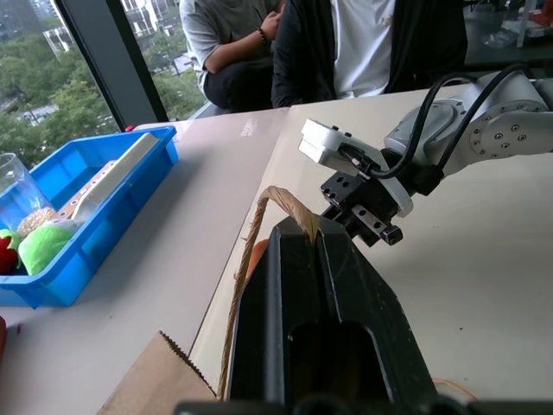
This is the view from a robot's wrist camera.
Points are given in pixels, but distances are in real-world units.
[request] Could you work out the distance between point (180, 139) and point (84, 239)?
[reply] 35.4 cm
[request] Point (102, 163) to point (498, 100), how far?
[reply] 63.7 cm
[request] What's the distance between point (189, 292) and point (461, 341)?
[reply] 25.2 cm
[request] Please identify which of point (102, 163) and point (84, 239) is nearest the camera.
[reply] point (84, 239)
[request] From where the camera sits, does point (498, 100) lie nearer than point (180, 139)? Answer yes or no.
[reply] yes
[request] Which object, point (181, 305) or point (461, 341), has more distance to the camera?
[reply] point (181, 305)
